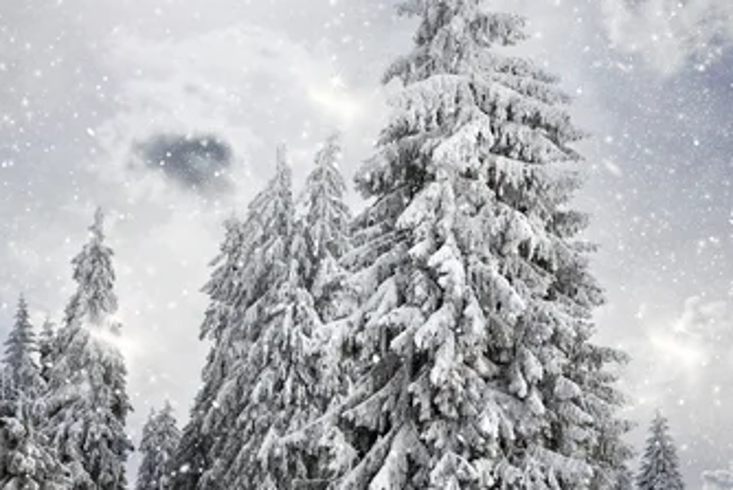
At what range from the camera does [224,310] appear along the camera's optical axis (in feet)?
106

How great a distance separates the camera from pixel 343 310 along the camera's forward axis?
1634cm

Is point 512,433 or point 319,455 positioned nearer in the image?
point 512,433

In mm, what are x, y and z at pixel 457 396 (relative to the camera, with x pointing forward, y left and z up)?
(14382, -1693, -2764)

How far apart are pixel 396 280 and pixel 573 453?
5.27 metres

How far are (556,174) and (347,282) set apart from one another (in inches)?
194

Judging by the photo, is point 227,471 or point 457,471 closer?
point 457,471

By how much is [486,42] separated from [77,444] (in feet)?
90.8

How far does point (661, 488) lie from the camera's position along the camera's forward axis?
54422 mm

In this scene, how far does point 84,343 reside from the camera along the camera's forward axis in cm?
3691

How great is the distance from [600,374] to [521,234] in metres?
7.13

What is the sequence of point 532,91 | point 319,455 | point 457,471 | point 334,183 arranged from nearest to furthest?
point 457,471 < point 532,91 < point 319,455 < point 334,183

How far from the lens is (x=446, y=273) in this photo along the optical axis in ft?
48.3

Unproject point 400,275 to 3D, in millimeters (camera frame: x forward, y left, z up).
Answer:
(15613, -706, -600)

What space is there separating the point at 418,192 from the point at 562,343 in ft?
14.5

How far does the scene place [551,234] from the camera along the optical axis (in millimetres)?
17535

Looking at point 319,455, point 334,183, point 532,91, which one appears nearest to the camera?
point 532,91

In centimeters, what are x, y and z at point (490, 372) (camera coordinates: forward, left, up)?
(1499, -240, -244)

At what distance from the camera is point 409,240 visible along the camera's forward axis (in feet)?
52.6

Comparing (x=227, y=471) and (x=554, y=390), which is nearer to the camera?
(x=554, y=390)

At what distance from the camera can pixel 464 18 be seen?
16681 mm

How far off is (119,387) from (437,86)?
27617 mm

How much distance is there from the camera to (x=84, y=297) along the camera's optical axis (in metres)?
37.7
